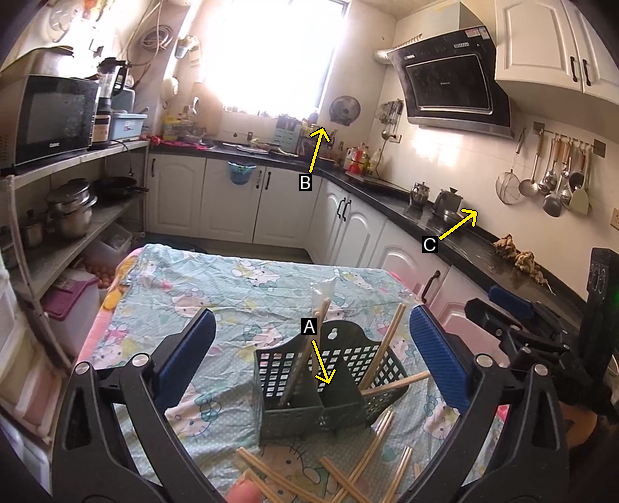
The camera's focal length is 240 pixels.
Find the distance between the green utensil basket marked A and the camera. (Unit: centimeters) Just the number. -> 28.6
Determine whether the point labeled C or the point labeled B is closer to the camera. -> point labeled C
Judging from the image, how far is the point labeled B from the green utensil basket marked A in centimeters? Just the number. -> 212.7
